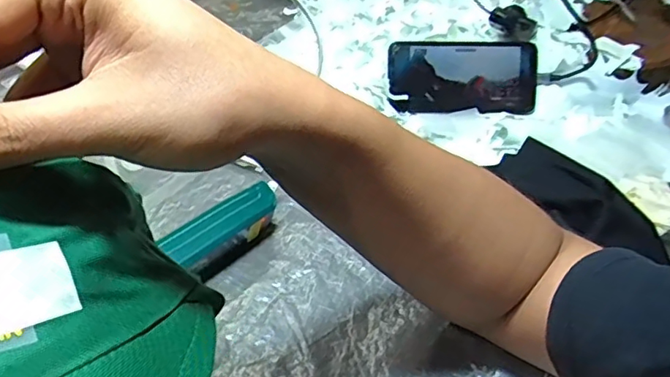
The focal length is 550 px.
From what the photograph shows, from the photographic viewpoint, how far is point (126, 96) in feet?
0.59

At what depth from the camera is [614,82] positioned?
23.21 inches

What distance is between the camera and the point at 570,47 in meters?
0.60

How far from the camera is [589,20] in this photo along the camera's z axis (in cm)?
67.8

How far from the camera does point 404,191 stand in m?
0.27

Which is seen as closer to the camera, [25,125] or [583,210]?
[25,125]

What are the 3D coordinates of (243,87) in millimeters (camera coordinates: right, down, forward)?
(-32, -36, 195)

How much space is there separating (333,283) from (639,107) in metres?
0.41

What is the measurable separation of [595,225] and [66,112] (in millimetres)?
422

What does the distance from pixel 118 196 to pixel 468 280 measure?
19.3 cm

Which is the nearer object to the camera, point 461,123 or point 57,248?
point 57,248

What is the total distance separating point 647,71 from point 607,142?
4.54 inches

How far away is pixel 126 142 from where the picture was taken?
0.18m

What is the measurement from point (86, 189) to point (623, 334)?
267 millimetres

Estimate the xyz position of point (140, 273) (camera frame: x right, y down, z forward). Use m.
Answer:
(-0.074, 0.032, 0.208)

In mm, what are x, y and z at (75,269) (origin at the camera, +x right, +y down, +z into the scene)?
(-87, 27, 184)

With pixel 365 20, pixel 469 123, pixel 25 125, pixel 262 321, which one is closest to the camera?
pixel 25 125

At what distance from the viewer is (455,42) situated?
598mm

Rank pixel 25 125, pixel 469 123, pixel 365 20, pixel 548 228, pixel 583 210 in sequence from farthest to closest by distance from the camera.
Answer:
pixel 365 20
pixel 469 123
pixel 583 210
pixel 548 228
pixel 25 125

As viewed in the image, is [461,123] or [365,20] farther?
[365,20]

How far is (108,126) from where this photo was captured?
0.581ft

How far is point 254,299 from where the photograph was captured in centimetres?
41.2

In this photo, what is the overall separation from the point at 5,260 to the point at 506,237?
0.808ft
